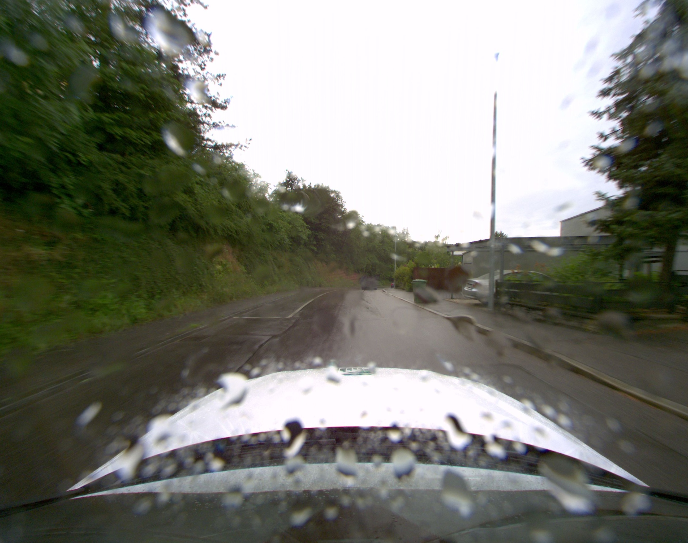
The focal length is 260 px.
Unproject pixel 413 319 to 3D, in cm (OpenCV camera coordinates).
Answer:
(199, 149, 788)

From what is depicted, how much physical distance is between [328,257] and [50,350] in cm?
4227

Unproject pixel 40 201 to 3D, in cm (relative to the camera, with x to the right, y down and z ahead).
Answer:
(-686, -151, 573)

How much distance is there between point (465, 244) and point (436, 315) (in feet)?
12.6

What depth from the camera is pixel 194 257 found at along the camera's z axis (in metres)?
10.3

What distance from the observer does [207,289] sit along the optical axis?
1023 cm

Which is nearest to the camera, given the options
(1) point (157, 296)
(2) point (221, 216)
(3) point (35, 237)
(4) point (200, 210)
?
(3) point (35, 237)

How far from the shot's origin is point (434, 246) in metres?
61.5

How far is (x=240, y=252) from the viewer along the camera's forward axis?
15.2 metres

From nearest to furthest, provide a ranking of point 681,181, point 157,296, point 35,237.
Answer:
1. point 681,181
2. point 35,237
3. point 157,296

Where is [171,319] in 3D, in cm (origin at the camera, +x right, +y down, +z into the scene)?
(-510, 139, 741)

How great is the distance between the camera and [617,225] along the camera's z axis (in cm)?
537

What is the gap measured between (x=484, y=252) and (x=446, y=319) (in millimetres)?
6110

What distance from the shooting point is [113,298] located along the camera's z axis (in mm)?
6228

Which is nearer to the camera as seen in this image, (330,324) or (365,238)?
(330,324)

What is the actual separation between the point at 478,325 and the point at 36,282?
947 centimetres

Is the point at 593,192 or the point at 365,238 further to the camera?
the point at 365,238

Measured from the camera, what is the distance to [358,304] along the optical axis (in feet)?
39.5

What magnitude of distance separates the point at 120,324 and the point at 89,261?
1.73 meters

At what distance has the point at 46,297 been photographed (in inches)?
199

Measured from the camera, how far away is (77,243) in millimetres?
6379

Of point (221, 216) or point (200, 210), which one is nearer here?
point (200, 210)

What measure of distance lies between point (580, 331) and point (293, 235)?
2604 centimetres
